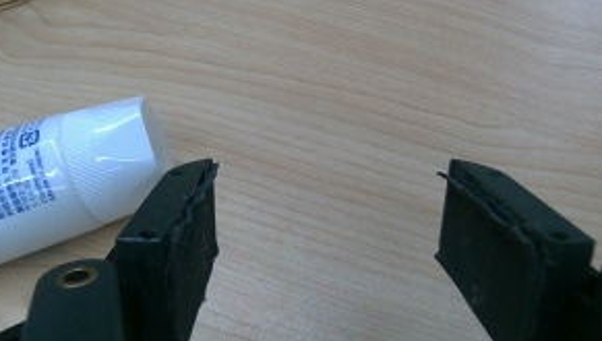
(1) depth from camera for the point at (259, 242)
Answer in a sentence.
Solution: The estimated depth of the point at (259, 242) from the camera is 15.7 centimeters.
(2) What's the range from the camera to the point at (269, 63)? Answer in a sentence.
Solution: Seen from the camera, the point at (269, 63) lies at a depth of 20.7 centimeters.
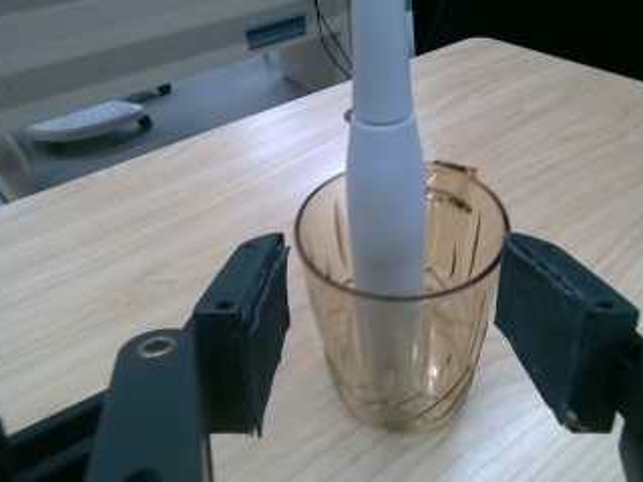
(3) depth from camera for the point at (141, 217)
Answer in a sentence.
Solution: The estimated depth of the point at (141, 217) from the camera is 34.9 centimeters.
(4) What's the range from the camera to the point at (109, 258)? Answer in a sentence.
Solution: Seen from the camera, the point at (109, 258) lies at a depth of 31.8 centimeters.
